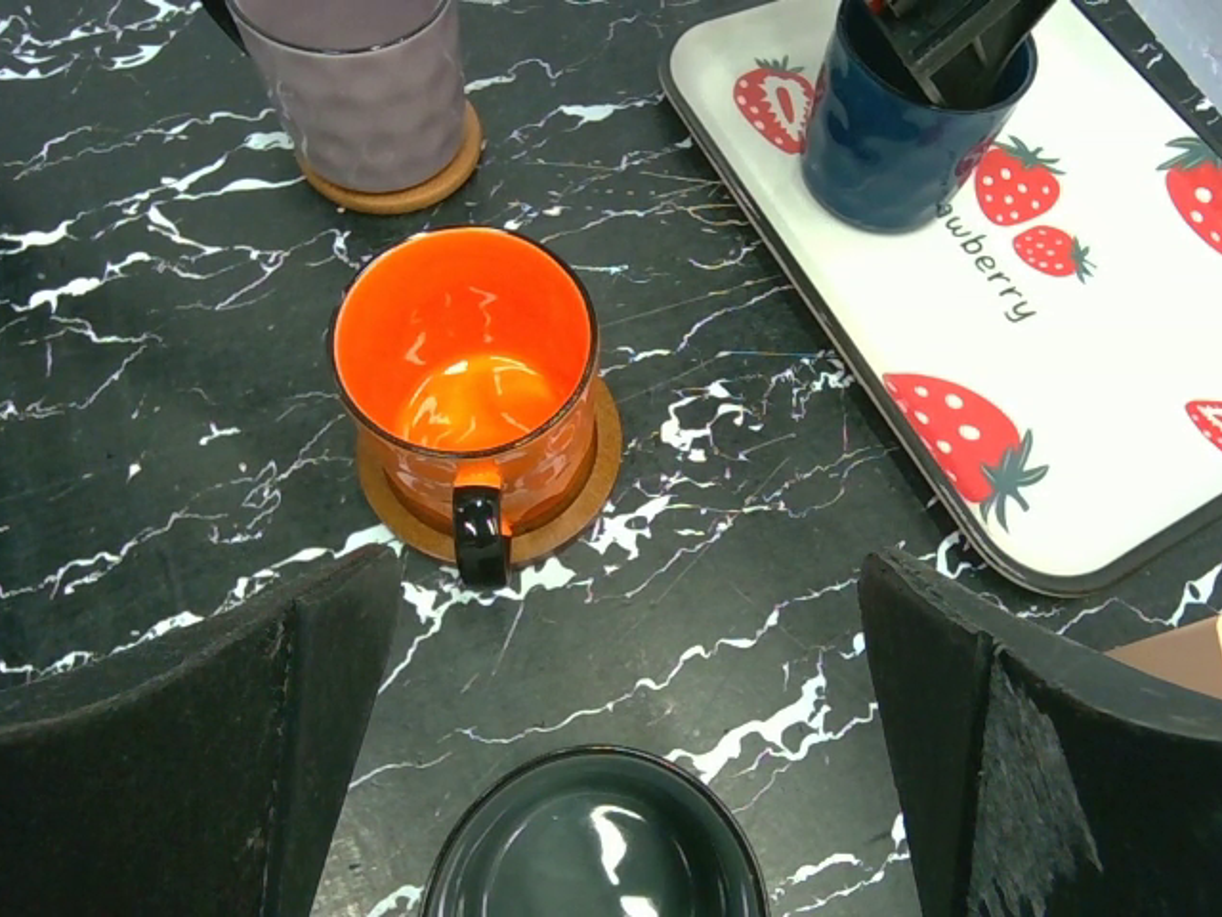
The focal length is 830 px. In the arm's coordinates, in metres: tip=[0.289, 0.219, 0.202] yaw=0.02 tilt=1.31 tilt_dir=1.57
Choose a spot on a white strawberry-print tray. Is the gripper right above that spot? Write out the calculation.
White strawberry-print tray: pixel (1108, 344)
Spot straight below the gripper: (598, 720)
Gap right in the picture ≈ 0.247 m
Gap up in the picture ≈ 0.178 m
Picture right, in the arm's axes = (cos(yaw), sin(yaw)) = (cos(0.02), sin(0.02)) = (1.000, 0.020)
Picture up, in the arm's axes = (-sin(yaw), cos(yaw)) = (-0.020, 1.000)
Move = gap right × picture right + gap up × picture up = 0.247 × (1.000, 0.020) + 0.178 × (-0.020, 1.000) = (0.243, 0.183) m
New position = tip + move = (0.289, 0.219) + (0.243, 0.183) = (0.532, 0.402) m
Length of the move = √(0.243² + 0.183²) = 0.304 m
Lined up (within 0.02 m)? 0.304 ≥ 0.02, so no
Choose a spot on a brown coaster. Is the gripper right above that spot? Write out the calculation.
Brown coaster: pixel (400, 201)
Spot straight below the gripper: (598, 720)
Gap right in the picture ≈ -0.100 m
Gap up in the picture ≈ 0.234 m
Picture right, in the arm's axes = (cos(yaw), sin(yaw)) = (cos(0.02), sin(0.02)) = (1.000, 0.020)
Picture up, in the arm's axes = (-sin(yaw), cos(yaw)) = (-0.020, 1.000)
Move = gap right × picture right + gap up × picture up = -0.100 × (1.000, 0.020) + 0.234 × (-0.020, 1.000) = (-0.105, 0.232) m
New position = tip + move = (0.289, 0.219) + (-0.105, 0.232) = (0.184, 0.451) m
Length of the move = √((-0.105)² + 0.232²) = 0.255 m
Lined up (within 0.02 m)? 0.255 ≥ 0.02, so no
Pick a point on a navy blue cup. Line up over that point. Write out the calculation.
Navy blue cup: pixel (894, 148)
Spot straight below the gripper: (598, 720)
Gap right in the picture ≈ 0.123 m
Gap up in the picture ≈ 0.234 m
Picture right, in the arm's axes = (cos(yaw), sin(yaw)) = (cos(0.02), sin(0.02)) = (1.000, 0.020)
Picture up, in the arm's axes = (-sin(yaw), cos(yaw)) = (-0.020, 1.000)
Move = gap right × picture right + gap up × picture up = 0.123 × (1.000, 0.020) + 0.234 × (-0.020, 1.000) = (0.118, 0.236) m
New position = tip + move = (0.289, 0.219) + (0.118, 0.236) = (0.407, 0.455) m
Length of the move = √(0.118² + 0.236²) = 0.264 m
Lined up to begin with (within 0.02 m)? 0.264 ≥ 0.02, so no
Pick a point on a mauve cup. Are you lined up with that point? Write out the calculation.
Mauve cup: pixel (354, 58)
Spot straight below the gripper: (598, 720)
Gap right in the picture ≈ -0.102 m
Gap up in the picture ≈ 0.231 m
Picture right, in the arm's axes = (cos(yaw), sin(yaw)) = (cos(0.02), sin(0.02)) = (1.000, 0.020)
Picture up, in the arm's axes = (-sin(yaw), cos(yaw)) = (-0.020, 1.000)
Move = gap right × picture right + gap up × picture up = -0.102 × (1.000, 0.020) + 0.231 × (-0.020, 1.000) = (-0.107, 0.229) m
New position = tip + move = (0.289, 0.219) + (-0.107, 0.229) = (0.182, 0.448) m
Length of the move = √((-0.107)² + 0.229²) = 0.253 m
Lined up (within 0.02 m)? 0.253 ≥ 0.02, so no
